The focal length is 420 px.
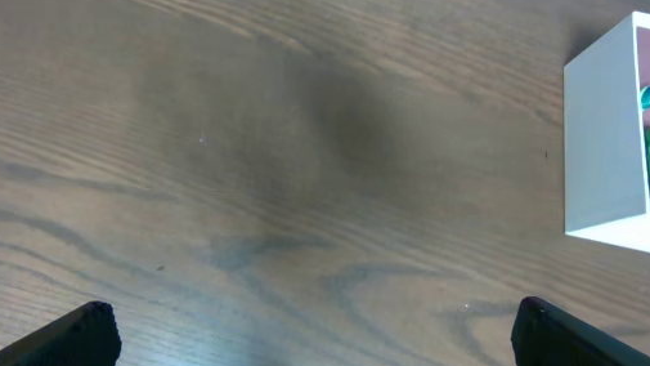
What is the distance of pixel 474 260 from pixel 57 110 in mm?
403

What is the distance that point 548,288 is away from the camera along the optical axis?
39.1 centimetres

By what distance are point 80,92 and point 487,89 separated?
40.1 cm

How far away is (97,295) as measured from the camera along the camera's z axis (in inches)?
12.98

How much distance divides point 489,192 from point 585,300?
0.128 meters

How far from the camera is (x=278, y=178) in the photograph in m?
0.379

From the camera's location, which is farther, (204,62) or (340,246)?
(204,62)

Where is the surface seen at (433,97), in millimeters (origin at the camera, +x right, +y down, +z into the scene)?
(110, -87, 428)

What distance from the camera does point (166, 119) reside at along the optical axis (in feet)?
1.241

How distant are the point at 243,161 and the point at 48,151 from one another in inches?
6.72

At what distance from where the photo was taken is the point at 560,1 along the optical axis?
19.25 inches

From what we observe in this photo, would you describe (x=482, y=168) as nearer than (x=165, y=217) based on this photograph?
No

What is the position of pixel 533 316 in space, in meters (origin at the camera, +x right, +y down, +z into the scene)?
(0.044, 0.028, 0.090)

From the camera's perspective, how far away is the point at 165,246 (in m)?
0.348

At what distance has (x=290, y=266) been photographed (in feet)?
1.183

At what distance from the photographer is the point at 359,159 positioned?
397mm

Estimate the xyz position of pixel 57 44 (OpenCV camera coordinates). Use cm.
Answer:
(-25.5, -13.2, 38.1)

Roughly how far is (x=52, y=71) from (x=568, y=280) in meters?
0.517

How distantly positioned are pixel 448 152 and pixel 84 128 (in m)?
0.341

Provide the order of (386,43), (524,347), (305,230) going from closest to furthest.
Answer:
(524,347) → (305,230) → (386,43)

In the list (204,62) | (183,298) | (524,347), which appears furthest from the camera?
(204,62)

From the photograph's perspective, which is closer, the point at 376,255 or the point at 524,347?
the point at 524,347

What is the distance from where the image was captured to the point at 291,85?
0.407 meters
